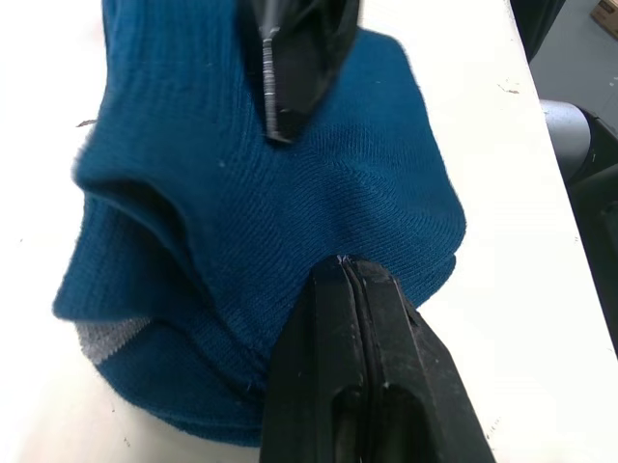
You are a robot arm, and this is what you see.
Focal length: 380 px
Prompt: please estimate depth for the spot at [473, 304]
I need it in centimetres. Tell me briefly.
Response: It's roughly 10.4 cm from the lens.

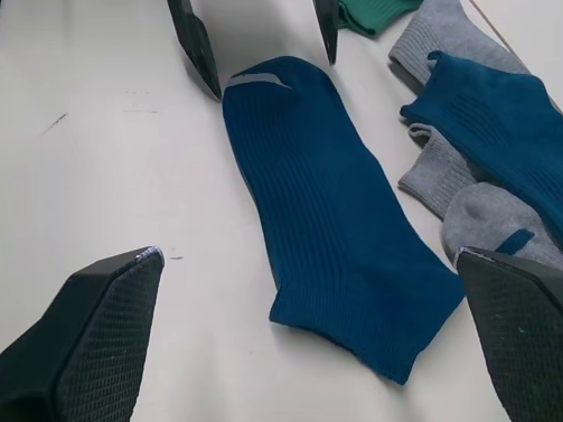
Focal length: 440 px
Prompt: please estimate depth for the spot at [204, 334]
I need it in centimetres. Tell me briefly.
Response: It's roughly 19.0 cm from the lens.

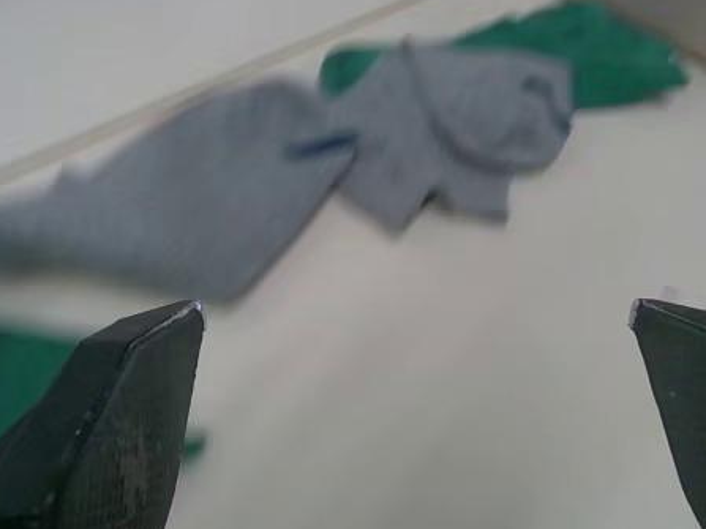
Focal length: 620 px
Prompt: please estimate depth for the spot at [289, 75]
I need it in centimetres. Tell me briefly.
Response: It's roughly 32.0 cm from the lens.

